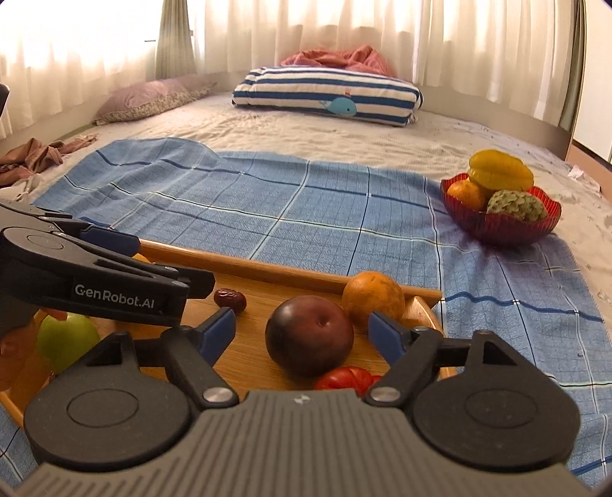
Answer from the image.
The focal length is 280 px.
From where this photo was taken, how far away is the spot at (395, 141) (millimetres)? Roughly is fine. Answer in JSON. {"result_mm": 744}
In the actual world, the spot at (272, 9) is how far from the spot at (360, 61) (millimetres)? Roughly is fine. Answer in JSON. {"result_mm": 601}
I need to know which is nearer the camera, the spot at (131, 261) or the spot at (526, 222). Answer in JSON. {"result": "spot at (131, 261)"}
